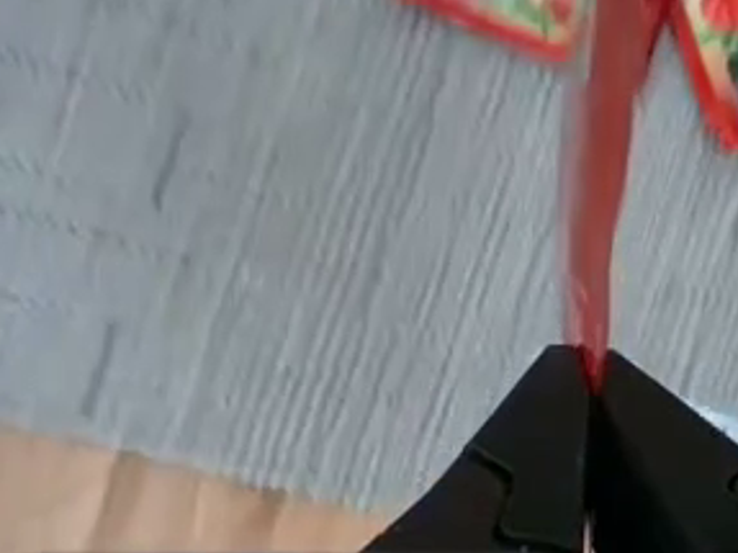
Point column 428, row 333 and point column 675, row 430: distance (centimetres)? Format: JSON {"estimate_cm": 16.0}
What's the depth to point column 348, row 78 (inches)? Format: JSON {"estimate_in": 8.8}
